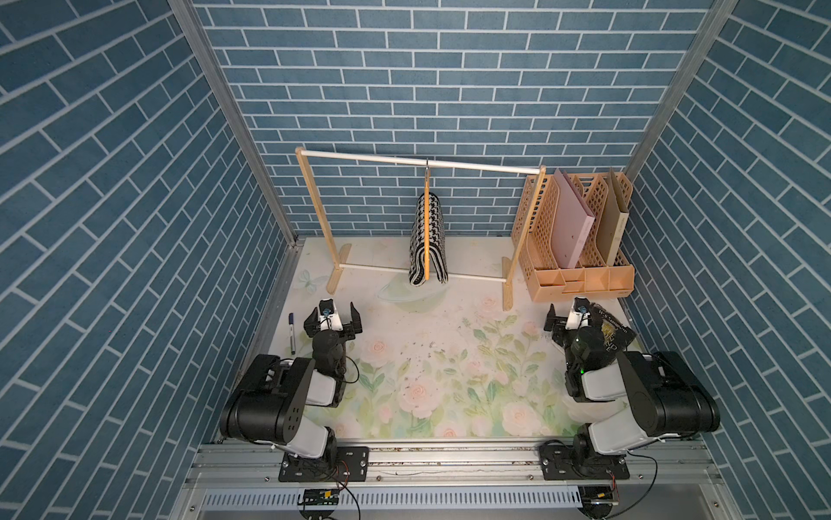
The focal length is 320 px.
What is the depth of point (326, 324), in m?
0.751
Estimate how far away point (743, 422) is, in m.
0.682
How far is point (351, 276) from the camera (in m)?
1.120
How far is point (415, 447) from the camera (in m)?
0.786
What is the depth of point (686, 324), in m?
0.833
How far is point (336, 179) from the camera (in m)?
1.065
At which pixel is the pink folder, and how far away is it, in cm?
(574, 219), 89.0 cm
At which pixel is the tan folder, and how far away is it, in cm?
(615, 214), 90.1 cm
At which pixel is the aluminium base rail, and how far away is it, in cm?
(678, 479), 76.4 cm
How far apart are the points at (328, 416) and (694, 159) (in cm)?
113.9
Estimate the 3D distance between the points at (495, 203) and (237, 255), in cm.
84.7
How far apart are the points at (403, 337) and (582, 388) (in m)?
0.501
